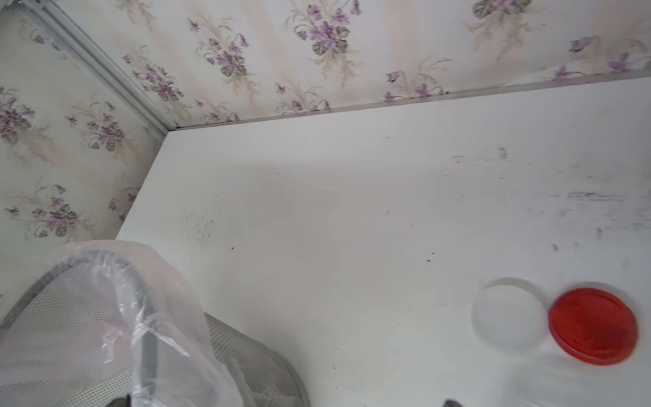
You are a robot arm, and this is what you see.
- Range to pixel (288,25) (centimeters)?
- 56.5 centimeters
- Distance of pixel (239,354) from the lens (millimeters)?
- 310 millimeters
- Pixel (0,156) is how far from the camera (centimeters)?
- 56.0 centimeters
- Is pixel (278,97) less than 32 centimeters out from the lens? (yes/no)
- no
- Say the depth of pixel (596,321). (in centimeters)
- 33.1 centimeters
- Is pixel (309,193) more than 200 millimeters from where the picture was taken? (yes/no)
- yes
